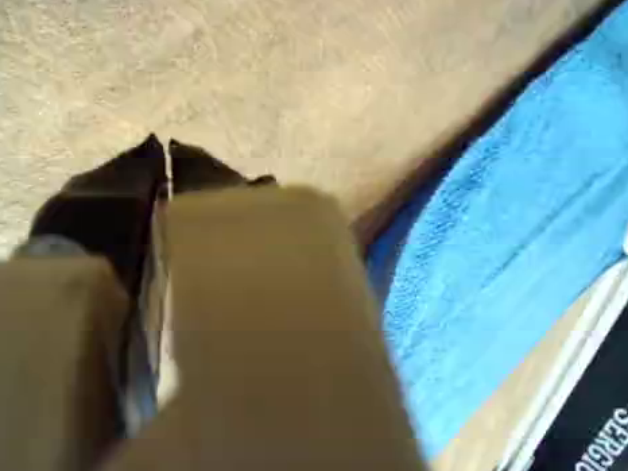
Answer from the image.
Question: Estimate the real-world distance between the spot at pixel (559, 390) and the spot at pixel (586, 394).
Answer: Approx. 8.3 cm.

Question: How much distance separates the camera from the spot at pixel (7, 135)?
Answer: Approx. 8.7 cm.

Question: Tell me the distance between the camera and the spot at pixel (559, 390).
Answer: Approx. 71.5 cm.

Question: Need the closer of the spot at pixel (121, 16) and the spot at pixel (586, 394) to the camera.
Answer: The spot at pixel (121, 16).

Question: So how far away from us is the spot at pixel (135, 38) in this picture?
Answer: Approx. 9.3 cm.

